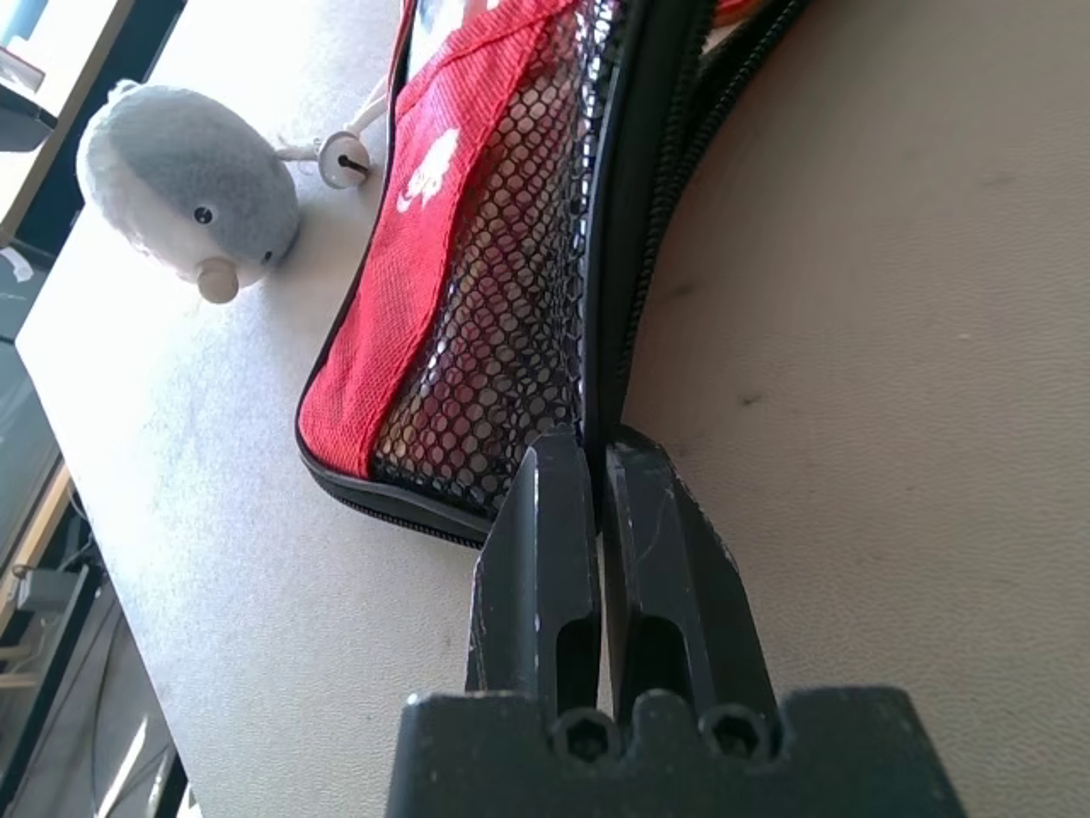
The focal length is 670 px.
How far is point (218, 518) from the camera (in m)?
0.245
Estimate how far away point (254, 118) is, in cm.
39.3
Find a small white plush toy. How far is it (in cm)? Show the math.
Position in the image: (184, 183)
Edge pixels: (141, 248), (240, 118)
Apparent size = sqrt((240 - 141)^2 + (248 - 118)^2) = 163 px
Actual size: about 6.3 cm
Depth = focal length * actual size / apparent size = 670 * 6.3 / 163 = 25.9 cm
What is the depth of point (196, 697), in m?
0.211
